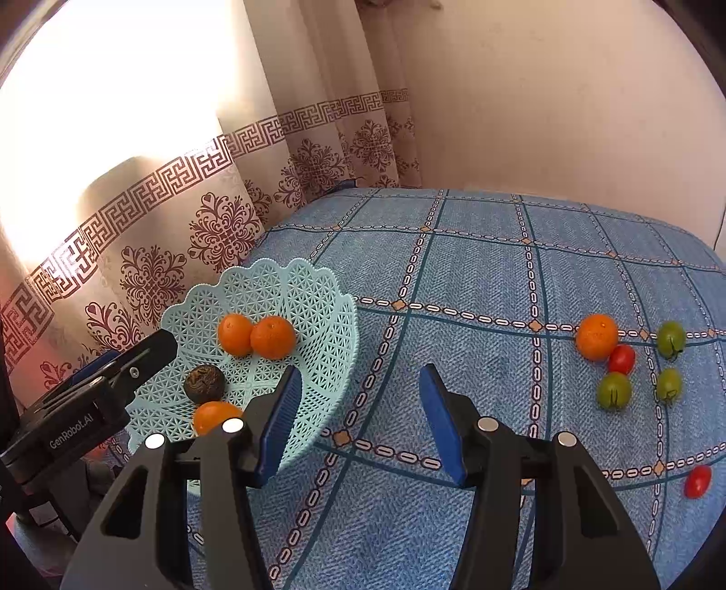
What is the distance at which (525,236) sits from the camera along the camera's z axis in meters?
0.294

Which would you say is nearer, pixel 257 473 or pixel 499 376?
pixel 257 473

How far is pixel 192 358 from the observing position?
9.35 inches

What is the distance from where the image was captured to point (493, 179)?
896mm

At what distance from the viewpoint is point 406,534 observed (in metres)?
0.120

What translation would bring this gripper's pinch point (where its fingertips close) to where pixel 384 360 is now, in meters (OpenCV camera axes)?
(0.018, 0.011, 0.087)

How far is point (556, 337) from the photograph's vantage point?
0.628 feet

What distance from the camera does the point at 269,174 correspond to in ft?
1.411

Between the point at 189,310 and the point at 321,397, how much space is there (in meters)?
0.169

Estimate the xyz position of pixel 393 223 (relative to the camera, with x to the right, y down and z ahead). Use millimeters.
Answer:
(45, -101, 360)

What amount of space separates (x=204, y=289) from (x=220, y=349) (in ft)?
0.209

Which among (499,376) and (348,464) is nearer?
(348,464)

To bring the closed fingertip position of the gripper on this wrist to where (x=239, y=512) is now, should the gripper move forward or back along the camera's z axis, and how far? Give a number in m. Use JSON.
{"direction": "back", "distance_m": 0.085}

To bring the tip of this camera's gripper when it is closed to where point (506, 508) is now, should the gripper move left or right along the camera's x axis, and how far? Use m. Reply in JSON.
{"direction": "right", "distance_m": 0.032}

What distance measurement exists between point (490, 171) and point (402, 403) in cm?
99.6

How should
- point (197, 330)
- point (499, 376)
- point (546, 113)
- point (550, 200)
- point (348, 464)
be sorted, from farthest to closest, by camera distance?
point (546, 113), point (550, 200), point (197, 330), point (499, 376), point (348, 464)

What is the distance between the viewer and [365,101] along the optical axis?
0.562 meters

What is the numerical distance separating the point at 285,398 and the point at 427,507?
0.118 meters

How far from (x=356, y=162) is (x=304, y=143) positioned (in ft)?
0.659

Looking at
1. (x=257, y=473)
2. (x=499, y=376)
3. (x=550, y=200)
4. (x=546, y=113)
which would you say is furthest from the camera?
(x=546, y=113)

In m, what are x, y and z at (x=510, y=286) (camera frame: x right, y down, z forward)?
(0.145, -0.012, 0.242)

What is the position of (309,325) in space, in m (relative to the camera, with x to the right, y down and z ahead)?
(-0.044, 0.022, 0.241)

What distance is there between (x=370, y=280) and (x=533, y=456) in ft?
0.778

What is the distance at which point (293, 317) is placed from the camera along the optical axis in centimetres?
25.3

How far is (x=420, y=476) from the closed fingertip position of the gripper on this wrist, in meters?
0.083

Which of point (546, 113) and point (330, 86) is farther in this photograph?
point (546, 113)

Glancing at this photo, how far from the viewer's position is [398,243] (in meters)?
0.321
